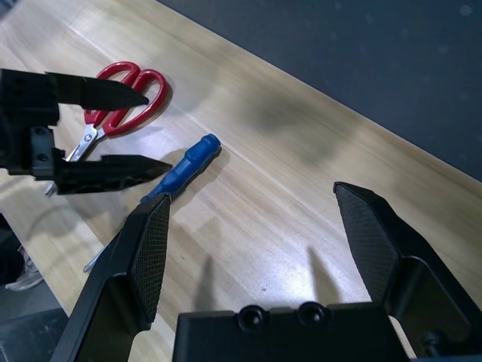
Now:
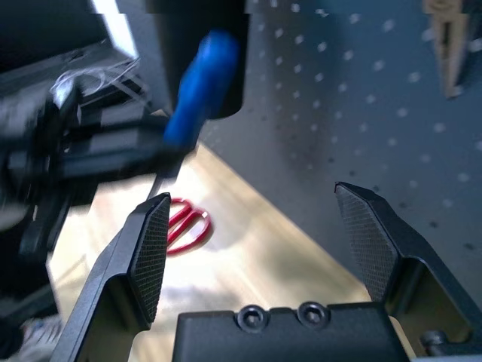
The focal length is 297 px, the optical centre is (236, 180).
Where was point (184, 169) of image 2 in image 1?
[120, 26]
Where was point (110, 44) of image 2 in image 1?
out of view
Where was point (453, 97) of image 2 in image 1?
out of view
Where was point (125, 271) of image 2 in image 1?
on the gripper
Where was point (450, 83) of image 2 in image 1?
out of view
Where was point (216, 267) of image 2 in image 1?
[184, 134]
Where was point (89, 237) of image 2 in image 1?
hidden
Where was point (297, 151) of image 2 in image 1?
out of view
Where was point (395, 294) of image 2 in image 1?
on the gripper
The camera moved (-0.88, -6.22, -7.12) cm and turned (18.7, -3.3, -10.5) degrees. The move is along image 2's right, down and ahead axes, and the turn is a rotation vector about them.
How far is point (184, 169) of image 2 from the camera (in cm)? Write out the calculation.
Match in image 1: (120, 26)
Lens distortion: small
Without the rotation = (120, 26) rotated by (-18.7, 3.3, 10.5) degrees = (169, 121)
Disparity in y = 121 - 169 = -48 px
Pixels from centre = 121 - 180 = -59 px
Depth = (focal length · move down - pixels from centre · move ahead) / disparity = (297 · (-6.22) - (-59) · (-7.12)) / (-48) = (-1847.34 - 420.08) / (-48) = -2267.42 / (-48) = 47.2 cm
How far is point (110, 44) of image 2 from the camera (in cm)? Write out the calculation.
Match in image 1: out of view, so can't triangulate
Depth ≈ 108.6 cm
